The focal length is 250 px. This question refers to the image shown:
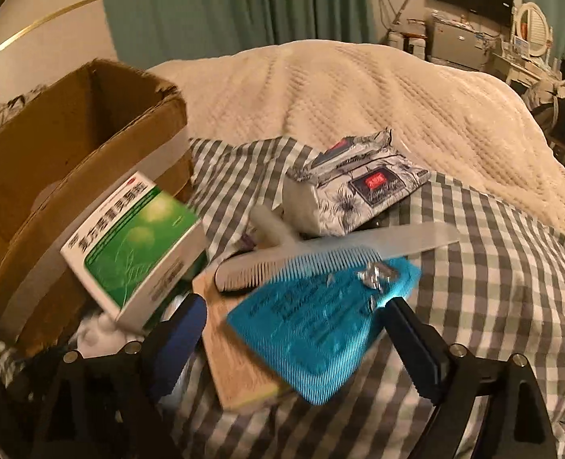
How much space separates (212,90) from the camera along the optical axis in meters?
0.411

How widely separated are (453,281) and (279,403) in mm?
129

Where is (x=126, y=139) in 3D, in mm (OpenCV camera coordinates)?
(-114, -65, 145)

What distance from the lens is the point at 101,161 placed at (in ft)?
0.438

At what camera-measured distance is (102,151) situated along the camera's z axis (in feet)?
0.429

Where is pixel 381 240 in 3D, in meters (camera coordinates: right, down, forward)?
(0.061, 0.007, 0.144)

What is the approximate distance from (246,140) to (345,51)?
0.267 m

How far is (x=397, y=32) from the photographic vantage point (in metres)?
1.167

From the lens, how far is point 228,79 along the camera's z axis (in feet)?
1.361

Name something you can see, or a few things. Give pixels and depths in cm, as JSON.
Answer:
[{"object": "ribbed blue pouch", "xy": [317, 321], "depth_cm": 11.5}]

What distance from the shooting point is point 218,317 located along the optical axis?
0.472 feet

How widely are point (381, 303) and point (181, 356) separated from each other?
0.096 metres

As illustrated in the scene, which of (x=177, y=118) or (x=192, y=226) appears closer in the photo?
(x=192, y=226)

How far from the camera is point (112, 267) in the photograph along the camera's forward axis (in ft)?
0.419

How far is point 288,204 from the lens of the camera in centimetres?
16.9

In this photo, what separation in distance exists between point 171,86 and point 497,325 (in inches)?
11.49

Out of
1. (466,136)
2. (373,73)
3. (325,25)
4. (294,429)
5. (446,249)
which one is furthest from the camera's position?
(325,25)

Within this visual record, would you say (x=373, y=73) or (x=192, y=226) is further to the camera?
(x=373, y=73)
